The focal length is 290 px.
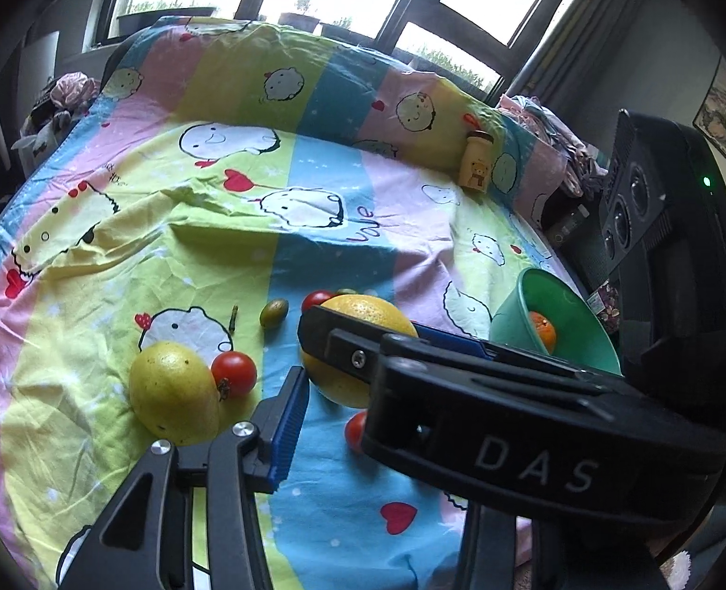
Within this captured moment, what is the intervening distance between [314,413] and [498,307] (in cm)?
27.2

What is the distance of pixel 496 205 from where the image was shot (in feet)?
2.033

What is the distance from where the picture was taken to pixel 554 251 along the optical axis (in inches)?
27.39

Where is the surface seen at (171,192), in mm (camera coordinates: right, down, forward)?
(-198, -107, 238)

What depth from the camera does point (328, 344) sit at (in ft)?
0.296

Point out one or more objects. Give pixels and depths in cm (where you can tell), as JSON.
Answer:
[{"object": "small yellow bear-print bottle", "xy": [476, 165], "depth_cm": 53.9}, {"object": "red tomato", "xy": [235, 373], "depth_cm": 16.3}, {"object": "yellow mango", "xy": [173, 394], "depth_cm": 11.7}, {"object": "green bowl", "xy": [510, 319], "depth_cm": 26.0}, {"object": "small stem", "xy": [233, 319], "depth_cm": 21.0}, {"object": "orange", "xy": [543, 330]}]

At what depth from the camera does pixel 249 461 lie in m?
0.066

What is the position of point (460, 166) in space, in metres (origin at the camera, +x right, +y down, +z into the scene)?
(0.220, -0.292, 0.586)

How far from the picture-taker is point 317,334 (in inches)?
3.96

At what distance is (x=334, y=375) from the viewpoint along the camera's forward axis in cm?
10.8

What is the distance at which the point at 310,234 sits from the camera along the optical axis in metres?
0.264

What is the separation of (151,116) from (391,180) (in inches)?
17.30

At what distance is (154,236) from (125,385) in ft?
0.434

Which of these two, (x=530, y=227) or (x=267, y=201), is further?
(x=530, y=227)

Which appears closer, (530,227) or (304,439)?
(304,439)

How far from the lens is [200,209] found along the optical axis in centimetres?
25.1

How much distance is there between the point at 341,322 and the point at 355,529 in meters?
0.149

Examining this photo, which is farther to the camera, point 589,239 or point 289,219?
point 589,239
